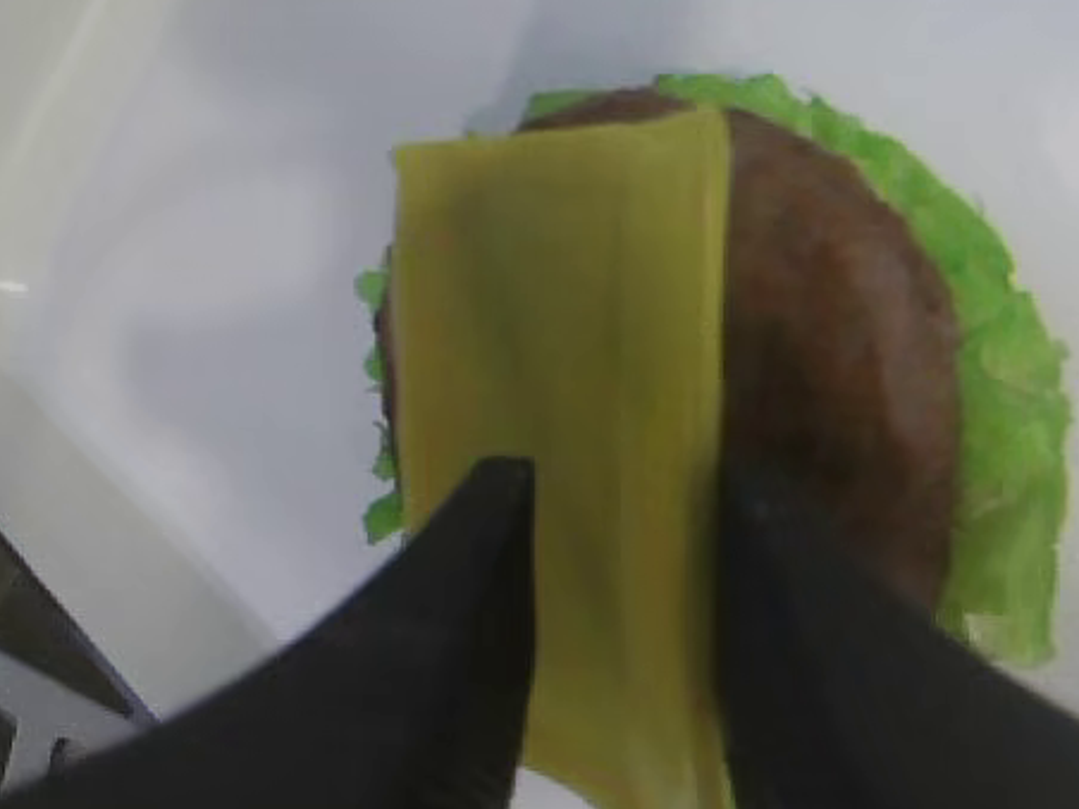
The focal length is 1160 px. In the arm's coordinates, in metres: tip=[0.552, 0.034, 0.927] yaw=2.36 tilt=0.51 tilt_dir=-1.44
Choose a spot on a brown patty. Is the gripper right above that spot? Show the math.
Brown patty: at (836, 366)
Where the gripper would land: (650, 527)
Offset right in the image ≈ 0.013 m
Offset up in the image ≈ 0.016 m
Image right, in the arm's axes = (cos(yaw), sin(yaw)) = (cos(2.36), sin(2.36)) = (-0.710, 0.704)
Image up, in the arm's axes = (-sin(yaw), cos(yaw)) = (-0.704, -0.710)
Move = offset right × image right + offset up × image up = 0.013 × (-0.710, 0.704) + 0.016 × (-0.704, -0.710) = (-0.020, -0.002) m
Goal = tip + move = (0.552, 0.034) + (-0.020, -0.002) = (0.532, 0.032) m
Length of the move = √((-0.020)² + (-0.002)²) = 0.02010 m
Lined up (within 0.02 m)? 0.02010 ≥ 0.02, so no
